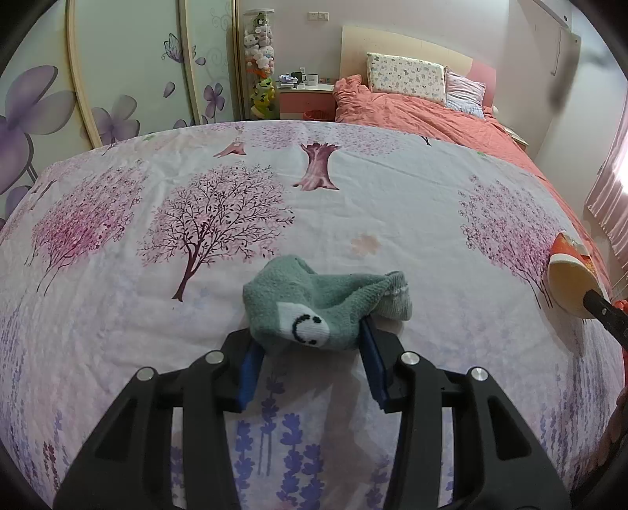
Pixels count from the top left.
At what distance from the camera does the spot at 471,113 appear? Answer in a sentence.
Along the camera's viewing axis, the spot at 471,113 is 138.9 centimetres out.
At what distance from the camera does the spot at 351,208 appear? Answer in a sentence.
Along the camera's viewing axis, the spot at 351,208 is 18.6 centimetres out.
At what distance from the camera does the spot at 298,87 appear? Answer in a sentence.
Along the camera's viewing axis, the spot at 298,87 is 148.2 centimetres out.
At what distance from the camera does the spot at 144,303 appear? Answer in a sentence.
Along the camera's viewing axis, the spot at 144,303 is 12.5 centimetres out.
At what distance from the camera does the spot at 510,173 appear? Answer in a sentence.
Along the camera's viewing axis, the spot at 510,173 is 27.3 centimetres out.
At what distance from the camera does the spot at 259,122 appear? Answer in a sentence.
Along the camera's viewing axis, the spot at 259,122 is 30.4 centimetres out.
